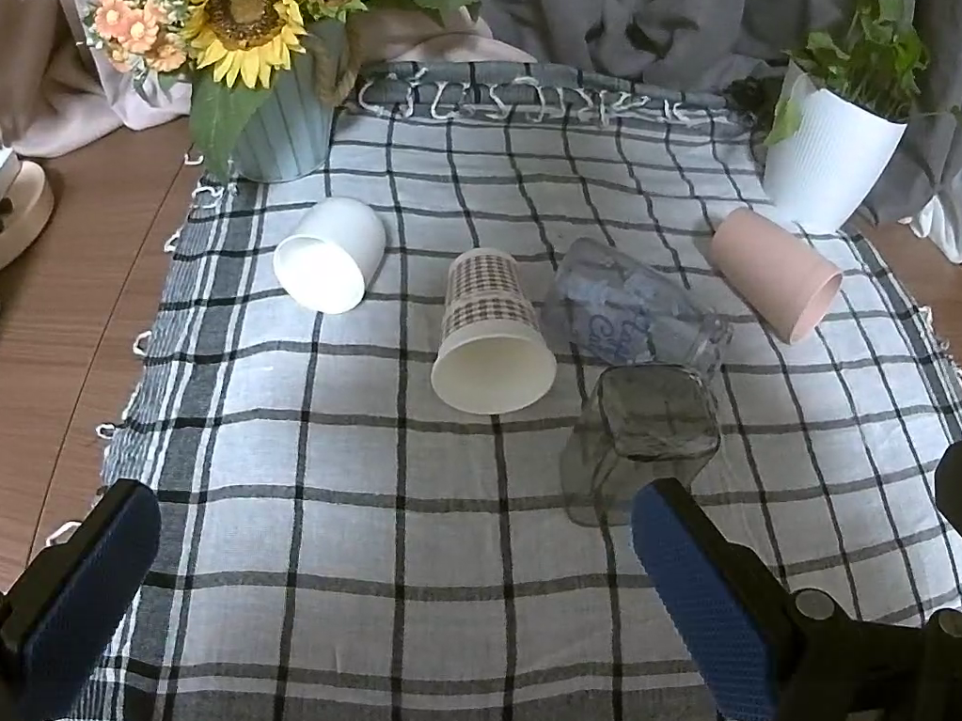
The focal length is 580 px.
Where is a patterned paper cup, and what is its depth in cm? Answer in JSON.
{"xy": [491, 331], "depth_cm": 32.5}
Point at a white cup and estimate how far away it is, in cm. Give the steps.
Pixel: (328, 255)
Opposite edges: (295, 301), (373, 212)
Apparent size = sqrt((373 - 295)^2 + (301 - 212)^2) = 118 px
Actual size ≈ 8.6 cm
Distance from the camera = focal length * actual size / apparent size = 580 * 8.6 / 118 = 42.3 cm
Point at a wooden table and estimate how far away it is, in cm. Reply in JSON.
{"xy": [25, 395], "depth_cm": 38.1}
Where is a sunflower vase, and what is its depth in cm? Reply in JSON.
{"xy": [270, 122], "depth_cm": 47.6}
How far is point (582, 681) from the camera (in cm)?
25.3
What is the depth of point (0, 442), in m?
0.353
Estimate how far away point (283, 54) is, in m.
0.355
